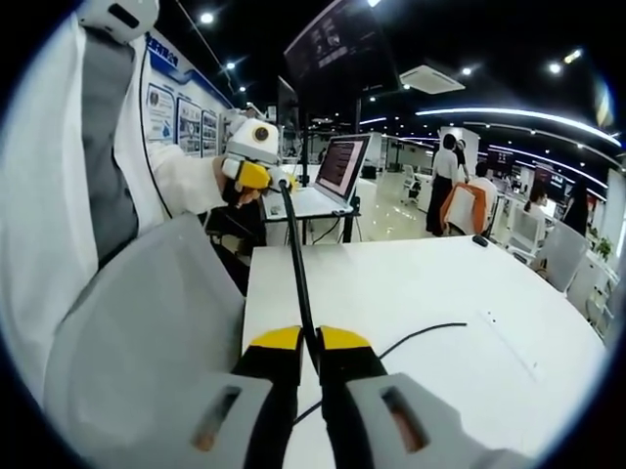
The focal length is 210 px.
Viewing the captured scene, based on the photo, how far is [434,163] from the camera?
2545 mm

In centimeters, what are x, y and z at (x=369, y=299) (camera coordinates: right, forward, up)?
(13.6, 47.1, -15.9)

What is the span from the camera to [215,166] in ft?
1.016

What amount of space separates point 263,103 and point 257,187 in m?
4.841

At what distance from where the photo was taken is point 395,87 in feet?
1.229

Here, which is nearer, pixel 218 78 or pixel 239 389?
pixel 239 389

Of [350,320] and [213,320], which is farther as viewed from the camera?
[350,320]

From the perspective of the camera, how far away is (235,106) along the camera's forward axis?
12.730 ft

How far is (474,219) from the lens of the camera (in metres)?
1.944

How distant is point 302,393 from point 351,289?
0.302m

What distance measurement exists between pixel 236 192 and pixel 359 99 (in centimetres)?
47.8

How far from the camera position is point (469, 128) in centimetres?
432.1

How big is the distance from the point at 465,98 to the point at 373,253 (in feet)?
14.881

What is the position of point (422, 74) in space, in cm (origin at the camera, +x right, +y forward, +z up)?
(165.8, 208.7, 243.6)

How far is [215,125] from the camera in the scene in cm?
321.3

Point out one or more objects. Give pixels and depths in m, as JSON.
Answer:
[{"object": "open laptop", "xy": [339, 164], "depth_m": 0.716}]

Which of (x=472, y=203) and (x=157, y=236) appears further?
(x=472, y=203)

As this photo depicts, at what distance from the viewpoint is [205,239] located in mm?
379
